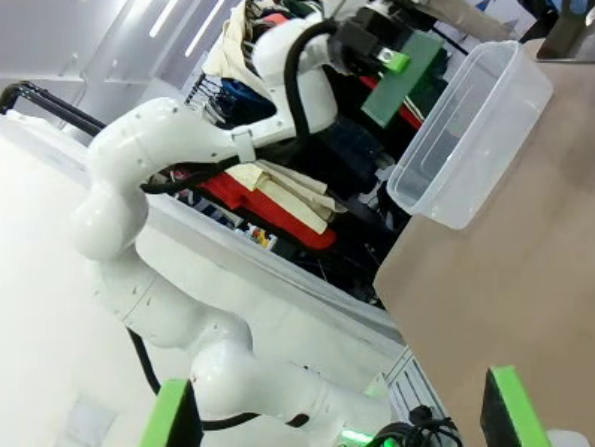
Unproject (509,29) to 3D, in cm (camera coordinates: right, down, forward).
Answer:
(142.4, -133.4, 332.2)

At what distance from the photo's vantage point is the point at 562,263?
1.905ft

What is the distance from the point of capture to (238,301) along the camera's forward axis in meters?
2.015

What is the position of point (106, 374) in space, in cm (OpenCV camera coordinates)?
(-78.1, 60.8, 205.1)

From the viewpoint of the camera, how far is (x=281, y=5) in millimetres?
1957

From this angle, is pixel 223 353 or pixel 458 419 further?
pixel 223 353

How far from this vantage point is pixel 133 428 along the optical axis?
213.7 cm

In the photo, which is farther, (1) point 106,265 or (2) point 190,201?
(2) point 190,201

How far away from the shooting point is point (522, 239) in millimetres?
687

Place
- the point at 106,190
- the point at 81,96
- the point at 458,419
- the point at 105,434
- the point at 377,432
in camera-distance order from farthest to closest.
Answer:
the point at 81,96, the point at 105,434, the point at 377,432, the point at 106,190, the point at 458,419

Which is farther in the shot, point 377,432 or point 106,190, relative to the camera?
point 377,432

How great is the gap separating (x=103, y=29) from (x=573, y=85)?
3907mm

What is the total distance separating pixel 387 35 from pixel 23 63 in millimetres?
2860

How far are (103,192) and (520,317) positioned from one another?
2.201 ft

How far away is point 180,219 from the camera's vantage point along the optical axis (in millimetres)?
2179

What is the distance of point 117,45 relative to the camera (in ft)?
14.311

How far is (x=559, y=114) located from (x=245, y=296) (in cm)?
147.0

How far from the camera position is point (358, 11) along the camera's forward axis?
69.4 centimetres

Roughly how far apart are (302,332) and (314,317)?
0.076 metres

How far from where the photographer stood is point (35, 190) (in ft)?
6.122

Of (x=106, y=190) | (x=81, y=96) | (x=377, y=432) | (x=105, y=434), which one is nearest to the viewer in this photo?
(x=106, y=190)

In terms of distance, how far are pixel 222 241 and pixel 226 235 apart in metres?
0.101

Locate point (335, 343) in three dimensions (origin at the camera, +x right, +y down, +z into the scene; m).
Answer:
(0.147, 0.469, 2.080)
